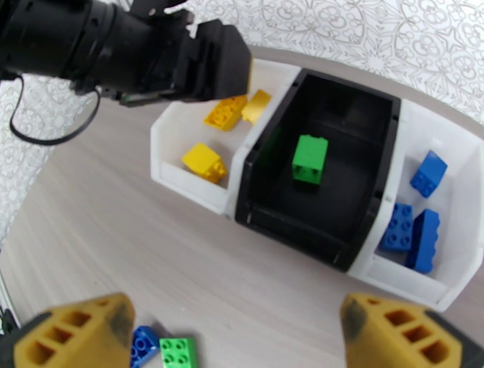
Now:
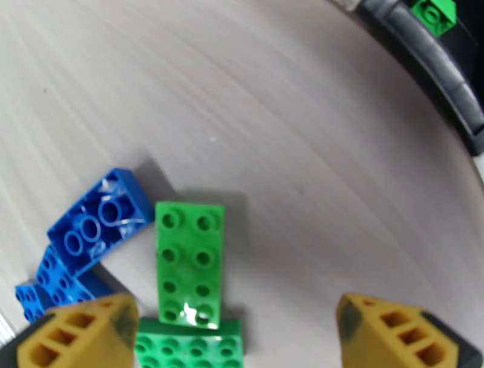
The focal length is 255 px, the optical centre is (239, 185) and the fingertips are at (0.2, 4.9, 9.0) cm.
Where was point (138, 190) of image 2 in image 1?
[153, 335]
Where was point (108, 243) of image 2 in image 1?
[141, 357]
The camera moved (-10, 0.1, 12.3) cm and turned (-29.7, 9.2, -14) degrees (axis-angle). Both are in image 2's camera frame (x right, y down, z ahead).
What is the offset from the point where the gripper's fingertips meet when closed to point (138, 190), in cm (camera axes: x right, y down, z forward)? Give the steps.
Match in image 1: (153, 335)
Lens distortion: too large to triangulate
Estimated depth ≈ 12.1 cm
Right of the camera ≈ -5.1 cm
Down from the camera ≈ 0.2 cm
Offset = (right, down, depth) - fingertips = (-5.1, 0.2, 12.1) - (0.2, 4.9, 9.0) = (-5.3, -4.7, 3.1) cm
If I closed now, would that point be between the fingertips? no
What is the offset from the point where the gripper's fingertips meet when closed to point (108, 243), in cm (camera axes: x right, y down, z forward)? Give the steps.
Match in image 1: (141, 357)
Lens distortion: too large to triangulate
Estimated depth ≈ 11.4 cm
Right of the camera ≈ -6.7 cm
Down from the camera ≈ 2.9 cm
Offset = (right, down, depth) - fingertips = (-6.7, 2.9, 11.4) - (0.2, 4.9, 9.0) = (-6.9, -2.0, 2.4) cm
If I closed now, would that point be between the fingertips? no
